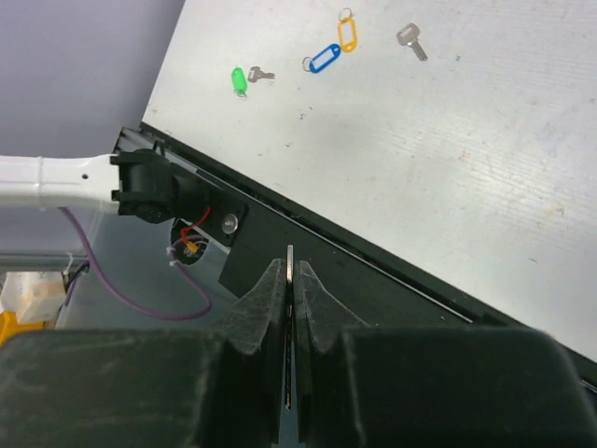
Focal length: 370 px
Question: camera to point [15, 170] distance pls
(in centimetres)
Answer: 40.0 cm

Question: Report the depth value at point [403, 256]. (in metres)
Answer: 0.401 m

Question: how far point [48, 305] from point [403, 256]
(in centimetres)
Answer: 75.4 cm

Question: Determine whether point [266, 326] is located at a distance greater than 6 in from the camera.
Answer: nope

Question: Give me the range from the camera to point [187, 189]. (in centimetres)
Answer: 52.9 cm

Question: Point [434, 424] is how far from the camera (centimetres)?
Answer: 2.9 cm

